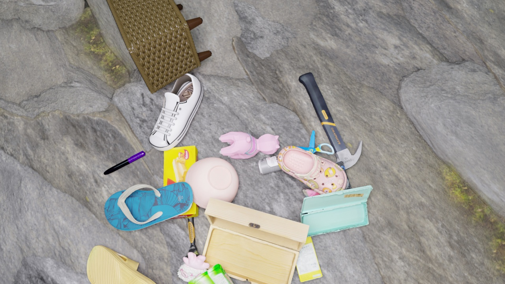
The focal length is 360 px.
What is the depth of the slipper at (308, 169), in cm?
95.3
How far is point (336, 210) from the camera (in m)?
0.93
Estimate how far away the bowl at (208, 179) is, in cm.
98.4
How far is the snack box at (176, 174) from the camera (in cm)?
102.5
